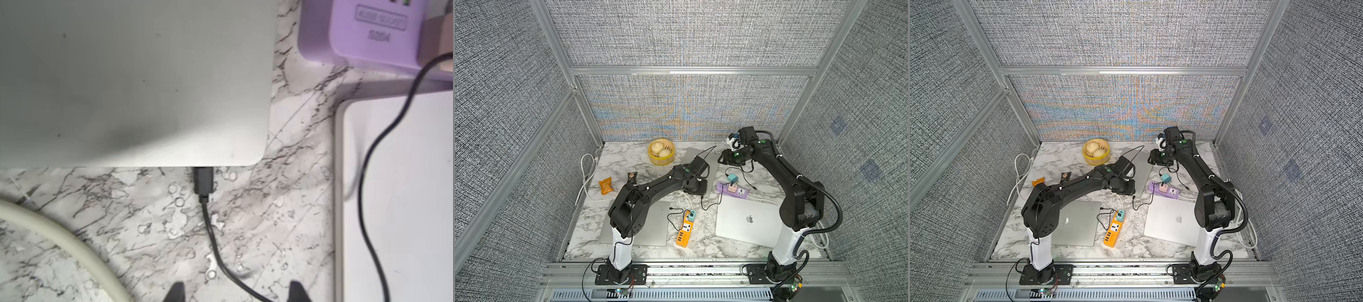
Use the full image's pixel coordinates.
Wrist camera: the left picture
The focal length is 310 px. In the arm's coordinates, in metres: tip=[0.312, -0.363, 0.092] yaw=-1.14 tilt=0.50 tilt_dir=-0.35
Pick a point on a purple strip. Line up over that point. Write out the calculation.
Purple strip: pixel (365, 6)
Going straight down, the gripper lands at: (177, 205)
Gap right in the picture ≈ 0.091 m
Gap up in the picture ≈ 0.098 m
Picture right, in the arm's axes = (cos(yaw), sin(yaw)) = (cos(-1.14), sin(-1.14)) = (0.418, -0.909)
Picture up, in the arm's axes = (-sin(yaw), cos(yaw)) = (0.909, 0.418)
Move = gap right * picture right + gap up * picture up = 0.091 * (0.418, -0.909) + 0.098 * (0.909, 0.418) = (0.127, -0.042) m
New position = tip + move = (0.312, -0.363) + (0.127, -0.042) = (0.439, -0.405) m
Distance to move = sqrt(0.127^2 + (-0.042)^2) = 0.134 m
Lined up to begin with (within 0.02 m)? 0.134 >= 0.02, so no
